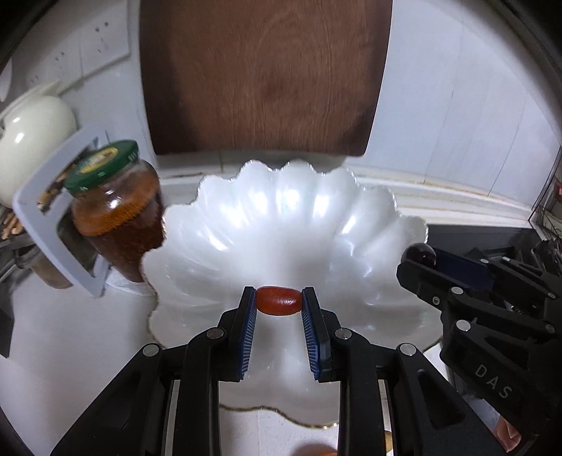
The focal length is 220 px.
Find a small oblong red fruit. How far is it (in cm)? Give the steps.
Location: (278, 301)
Edge pixels: (278, 287), (278, 316)
Apparent size = 316 - 287 = 29 px
Real size ≈ 1.7 cm
Depth = focal length · real size / apparent size = 220 · 1.7 / 29 = 12.9 cm
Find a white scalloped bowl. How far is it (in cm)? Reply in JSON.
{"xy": [281, 218], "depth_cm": 28.0}
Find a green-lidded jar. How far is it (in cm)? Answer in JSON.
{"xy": [116, 207], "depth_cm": 14.5}
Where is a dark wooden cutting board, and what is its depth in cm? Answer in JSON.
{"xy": [263, 77], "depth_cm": 17.6}
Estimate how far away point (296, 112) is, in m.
0.207
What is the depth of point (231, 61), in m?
0.159
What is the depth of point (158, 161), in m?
0.268
